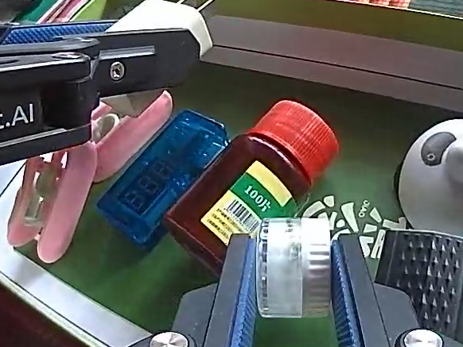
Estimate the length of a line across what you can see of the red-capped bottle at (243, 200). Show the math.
Actual size ≈ 5.8 cm
Edge pixels: (194, 255), (319, 116)
Apparent size = √((319 − 194)² + (255 − 116)²) = 187 px
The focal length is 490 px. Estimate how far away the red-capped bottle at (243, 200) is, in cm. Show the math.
Depth = focal length × actual size ÷ apparent size = 490 × 5.8 ÷ 187 = 15.2 cm
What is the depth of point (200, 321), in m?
0.085
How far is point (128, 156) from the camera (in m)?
0.190
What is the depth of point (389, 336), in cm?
8.0
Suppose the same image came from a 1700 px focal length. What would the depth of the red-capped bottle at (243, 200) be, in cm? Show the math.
Depth = focal length × actual size ÷ apparent size = 1700 × 5.8 ÷ 187 = 52.7 cm
